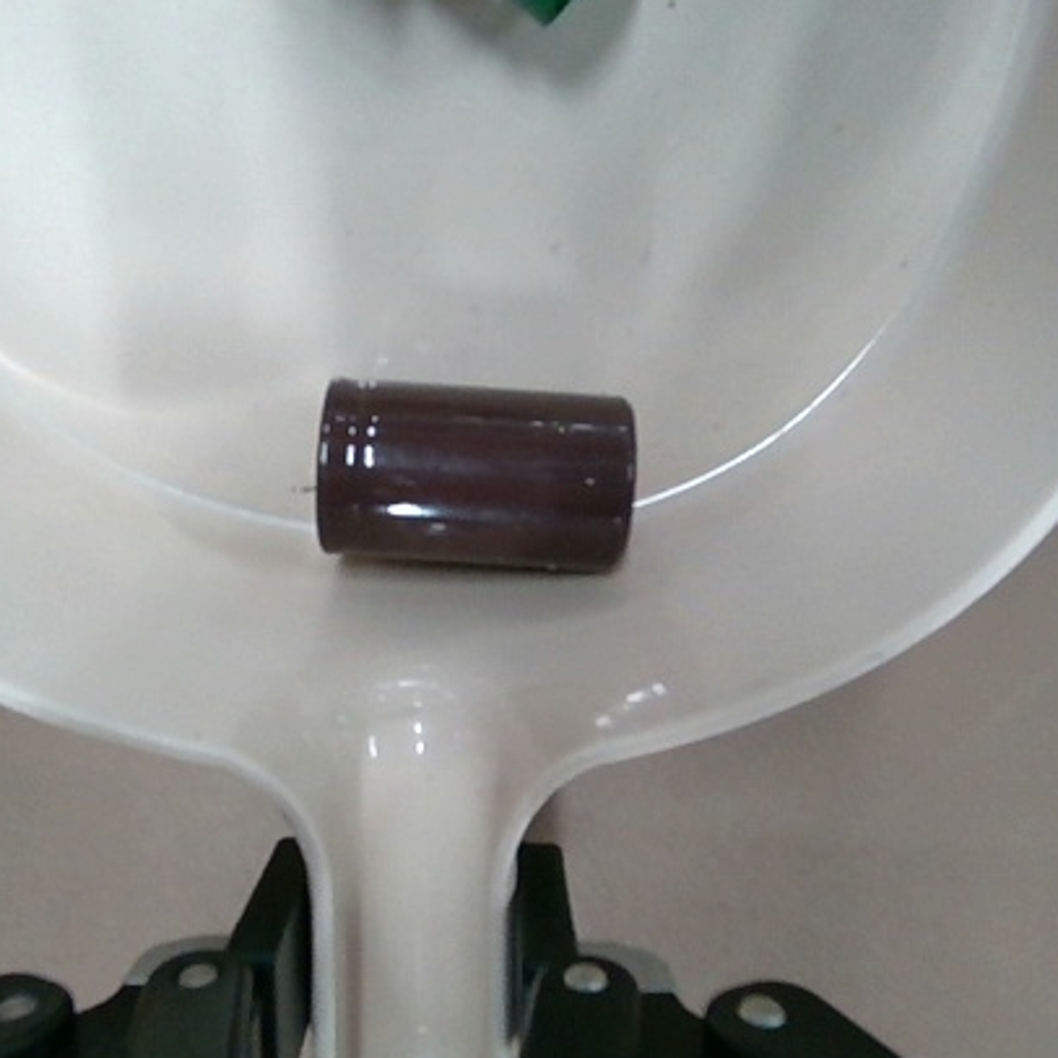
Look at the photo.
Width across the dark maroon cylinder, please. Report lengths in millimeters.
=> ~28 millimeters.
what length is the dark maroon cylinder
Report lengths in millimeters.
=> ~50 millimeters.
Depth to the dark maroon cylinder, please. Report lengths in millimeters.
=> ~158 millimeters.
